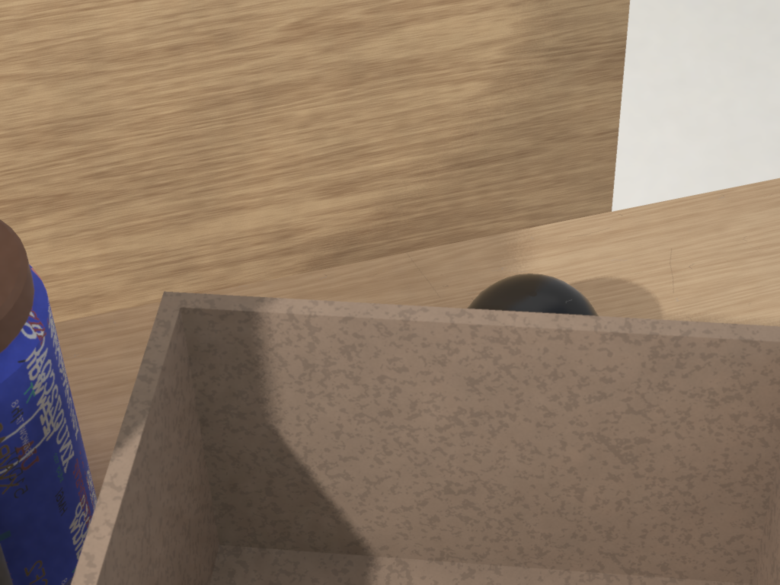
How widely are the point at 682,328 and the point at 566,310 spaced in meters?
0.11

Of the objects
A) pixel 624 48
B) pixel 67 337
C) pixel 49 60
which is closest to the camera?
pixel 67 337

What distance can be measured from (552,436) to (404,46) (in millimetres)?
473

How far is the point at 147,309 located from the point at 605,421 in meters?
0.24

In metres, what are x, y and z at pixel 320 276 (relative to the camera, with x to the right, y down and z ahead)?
(-0.030, -0.007, 0.672)

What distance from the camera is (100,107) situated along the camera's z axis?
90.9 centimetres

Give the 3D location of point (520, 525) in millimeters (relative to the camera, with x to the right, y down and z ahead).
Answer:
(44, 79, 538)

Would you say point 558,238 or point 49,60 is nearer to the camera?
point 558,238

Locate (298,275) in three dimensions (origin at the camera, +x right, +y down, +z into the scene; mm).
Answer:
(-39, -7, 673)

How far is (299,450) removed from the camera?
0.53 m

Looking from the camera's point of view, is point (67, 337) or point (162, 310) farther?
point (67, 337)

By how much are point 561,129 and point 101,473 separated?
50.0 cm

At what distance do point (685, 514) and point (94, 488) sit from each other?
21.8 centimetres

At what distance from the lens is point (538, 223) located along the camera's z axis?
106.0cm

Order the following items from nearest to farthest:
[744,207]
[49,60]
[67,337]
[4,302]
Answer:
[4,302] → [67,337] → [744,207] → [49,60]

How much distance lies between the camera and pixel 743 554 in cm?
53.6

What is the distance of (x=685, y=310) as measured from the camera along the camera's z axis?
25.61 inches

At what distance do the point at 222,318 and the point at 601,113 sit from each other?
0.57 meters

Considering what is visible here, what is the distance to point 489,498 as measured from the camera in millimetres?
531

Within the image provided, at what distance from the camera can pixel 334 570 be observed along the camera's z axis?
55.5cm

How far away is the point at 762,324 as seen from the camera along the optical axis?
643mm

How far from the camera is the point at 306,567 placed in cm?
55.7
